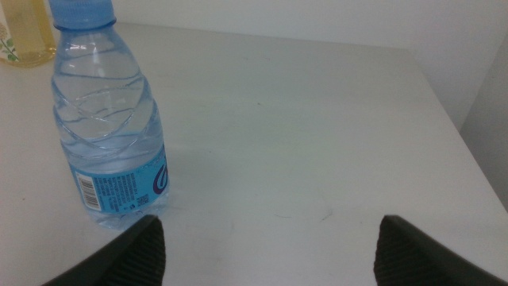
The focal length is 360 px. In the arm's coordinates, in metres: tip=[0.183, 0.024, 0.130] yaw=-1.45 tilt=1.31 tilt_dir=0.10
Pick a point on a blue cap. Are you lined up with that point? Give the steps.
Blue cap: at (78, 14)
Going straight down, the gripper lands: below the image
Offset right in the image ≈ -0.099 m
Offset up in the image ≈ 0.109 m
Image right, in the arm's axes = (cos(yaw), sin(yaw)) = (cos(-1.45), sin(-1.45)) = (0.121, -0.993)
Image up, in the arm's axes = (-sin(yaw), cos(yaw)) = (0.993, 0.121)
Move = offset right × image right + offset up × image up = -0.099 × (0.121, -0.993) + 0.109 × (0.993, 0.121) = (0.096, 0.111) m
Goal = tip + move = (0.183, 0.024) + (0.096, 0.111) = (0.279, 0.135) m
Length of the move = √(0.096² + 0.111²) = 0.147 m
Lined up (within 0.02 m)? 0.147 ≥ 0.02, so no
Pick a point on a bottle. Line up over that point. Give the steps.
Bottle: at (105, 110)
Going straight down, the gripper lands: below the image
Offset right in the image ≈ -0.095 m
Offset up in the image ≈ 0.106 m
Image right, in the arm's axes = (cos(yaw), sin(yaw)) = (cos(-1.45), sin(-1.45)) = (0.121, -0.993)
Image up, in the arm's axes = (-sin(yaw), cos(yaw)) = (0.993, 0.121)
Move = offset right × image right + offset up × image up = -0.095 × (0.121, -0.993) + 0.106 × (0.993, 0.121) = (0.094, 0.107) m
Goal = tip + move = (0.183, 0.024) + (0.094, 0.107) = (0.277, 0.131) m
Length of the move = √(0.094² + 0.107²) = 0.142 m
Lined up before the move (within 0.02 m)? 0.142 ≥ 0.02, so no
